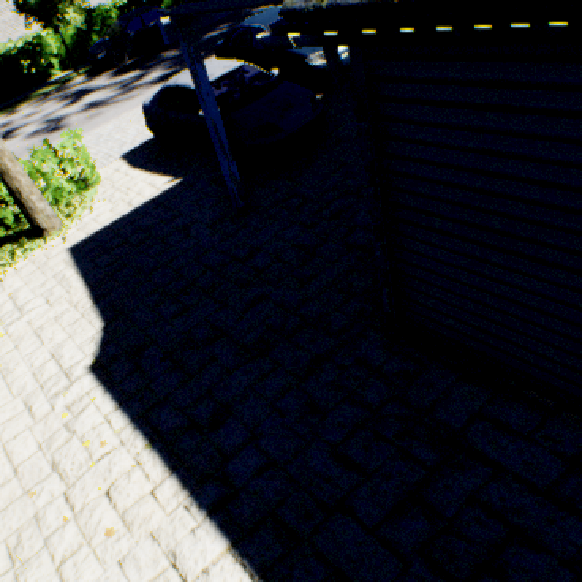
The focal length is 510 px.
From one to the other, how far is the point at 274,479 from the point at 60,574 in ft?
7.38

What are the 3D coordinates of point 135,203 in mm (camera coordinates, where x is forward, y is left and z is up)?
(10825, 3458, 1898)

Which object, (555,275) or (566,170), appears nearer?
(566,170)

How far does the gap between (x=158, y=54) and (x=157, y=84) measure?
17.8ft

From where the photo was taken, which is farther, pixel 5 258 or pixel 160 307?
pixel 5 258

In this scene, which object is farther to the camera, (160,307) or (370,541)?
(160,307)

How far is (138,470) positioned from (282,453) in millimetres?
1608

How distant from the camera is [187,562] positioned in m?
4.36

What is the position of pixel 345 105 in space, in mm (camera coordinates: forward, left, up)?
(12146, -1145, 4226)

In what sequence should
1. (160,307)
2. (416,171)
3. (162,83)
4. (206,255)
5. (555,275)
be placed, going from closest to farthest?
(555,275) → (416,171) → (160,307) → (206,255) → (162,83)

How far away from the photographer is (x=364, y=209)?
8.40 m

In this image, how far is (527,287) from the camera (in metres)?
4.45

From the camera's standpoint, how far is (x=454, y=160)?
14.0 feet

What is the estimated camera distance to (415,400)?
5.28m

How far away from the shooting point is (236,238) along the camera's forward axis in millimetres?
8652

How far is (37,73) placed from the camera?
2560 centimetres

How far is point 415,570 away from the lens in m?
4.01

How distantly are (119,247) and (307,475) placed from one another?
6.29 meters

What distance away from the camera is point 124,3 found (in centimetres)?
2742

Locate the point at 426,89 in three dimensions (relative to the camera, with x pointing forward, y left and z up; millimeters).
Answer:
(4103, -985, 1515)

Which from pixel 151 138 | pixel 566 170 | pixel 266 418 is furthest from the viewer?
pixel 151 138

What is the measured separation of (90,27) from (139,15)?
4.24 meters

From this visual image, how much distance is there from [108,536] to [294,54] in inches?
461
